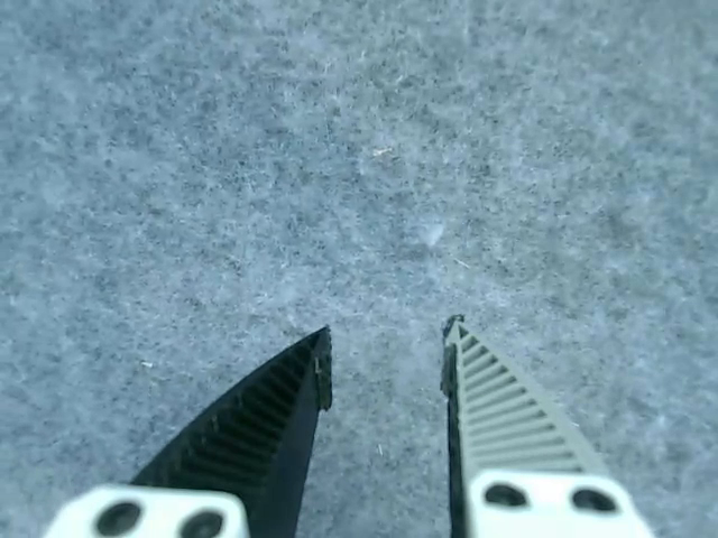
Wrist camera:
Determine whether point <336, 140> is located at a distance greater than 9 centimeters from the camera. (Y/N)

Y

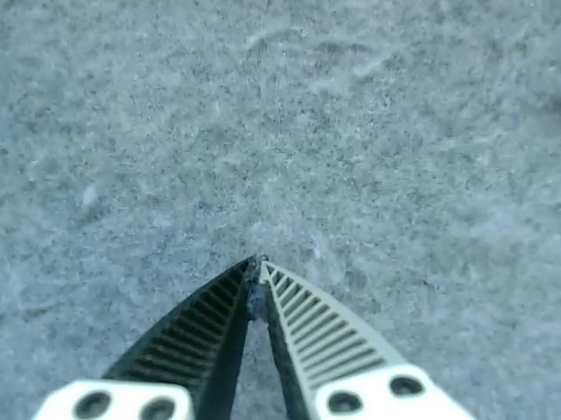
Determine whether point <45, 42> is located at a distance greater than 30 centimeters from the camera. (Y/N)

N

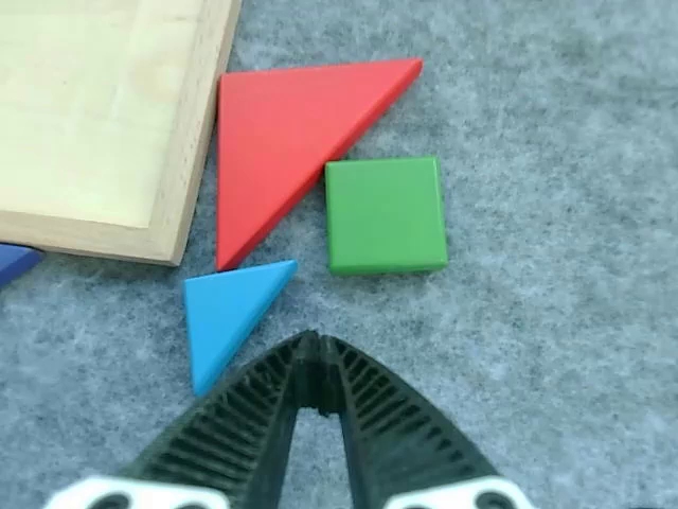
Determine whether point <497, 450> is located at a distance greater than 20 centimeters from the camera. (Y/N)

N

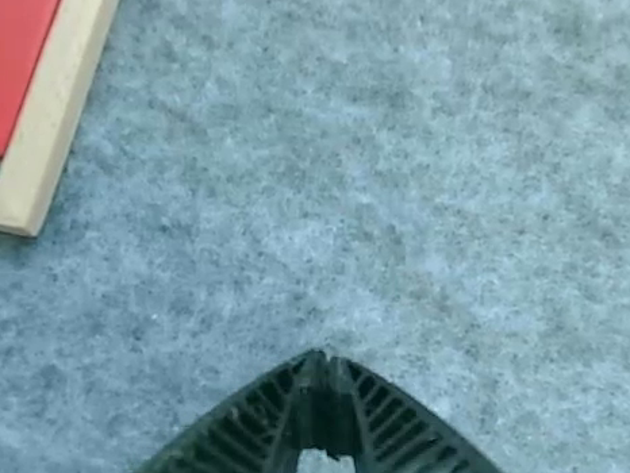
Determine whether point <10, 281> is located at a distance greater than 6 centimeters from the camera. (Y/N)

Y

